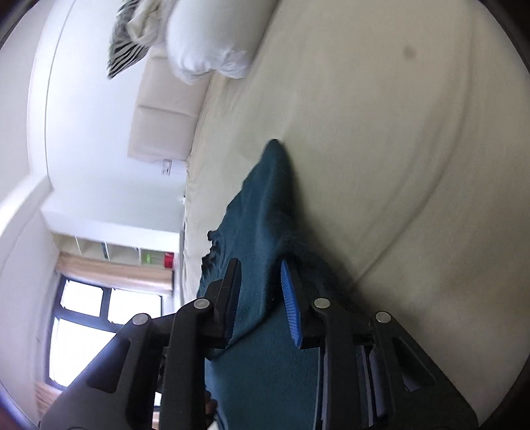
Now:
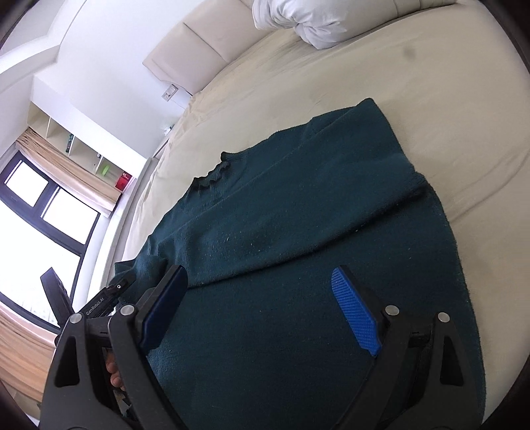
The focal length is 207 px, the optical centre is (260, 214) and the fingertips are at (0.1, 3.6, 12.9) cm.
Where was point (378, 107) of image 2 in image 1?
[280, 149]
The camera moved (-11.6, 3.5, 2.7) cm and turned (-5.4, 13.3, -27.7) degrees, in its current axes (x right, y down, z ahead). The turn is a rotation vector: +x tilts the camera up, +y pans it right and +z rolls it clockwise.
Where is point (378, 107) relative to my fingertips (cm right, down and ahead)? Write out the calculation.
In image 1: (280, 149)
Lens distortion: too large to triangulate
Estimated depth ≈ 16.7 cm
Right of the camera ≈ 12.3 cm
Down from the camera ≈ -11.0 cm
Offset = (right, down, depth) - fingertips = (12.3, -11.0, 16.7) - (0.1, 3.6, 12.9) = (12.2, -14.6, 3.8) cm
Between the fingers? no
